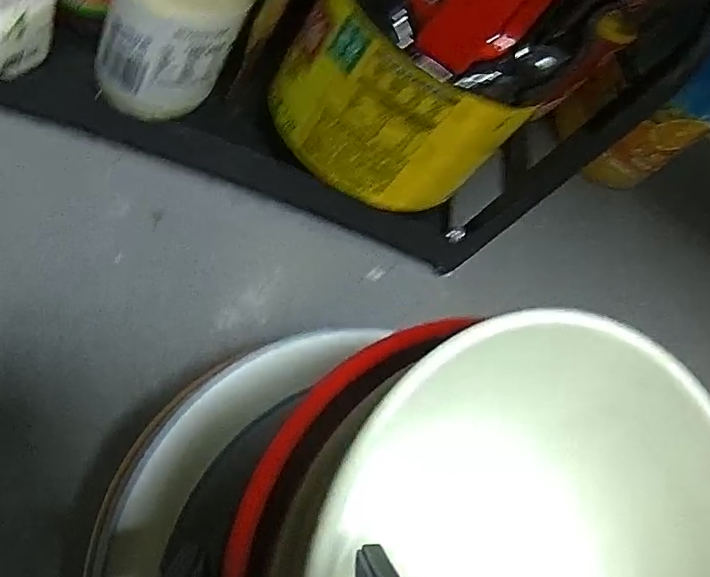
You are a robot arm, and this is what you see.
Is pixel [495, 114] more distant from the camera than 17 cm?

yes

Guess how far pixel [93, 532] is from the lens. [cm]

19.6 cm

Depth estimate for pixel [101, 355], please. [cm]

22.4 cm

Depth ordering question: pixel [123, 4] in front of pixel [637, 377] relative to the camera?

no

